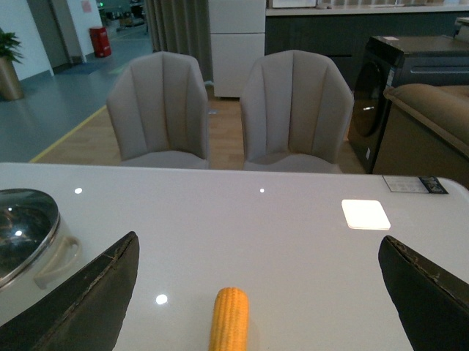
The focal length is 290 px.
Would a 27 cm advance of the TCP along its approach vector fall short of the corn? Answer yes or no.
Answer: No
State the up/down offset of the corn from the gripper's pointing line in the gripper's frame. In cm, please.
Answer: Down by 28.0 cm
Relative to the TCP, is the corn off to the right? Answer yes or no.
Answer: No
